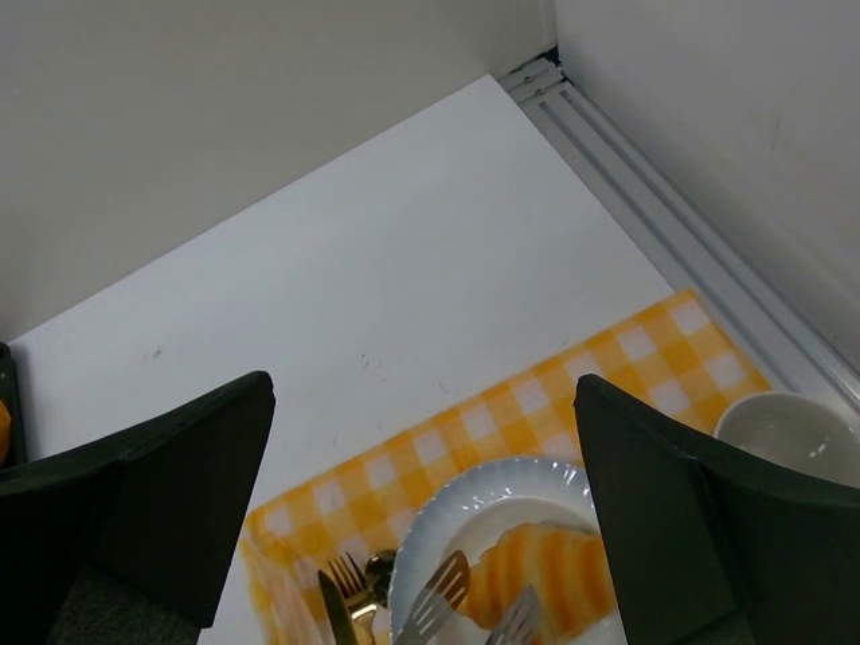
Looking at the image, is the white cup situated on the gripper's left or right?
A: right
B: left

A

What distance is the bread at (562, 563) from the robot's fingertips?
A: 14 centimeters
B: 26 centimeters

B

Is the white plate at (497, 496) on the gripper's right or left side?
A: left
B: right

B

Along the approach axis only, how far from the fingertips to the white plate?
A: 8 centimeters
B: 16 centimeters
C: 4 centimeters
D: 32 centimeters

A

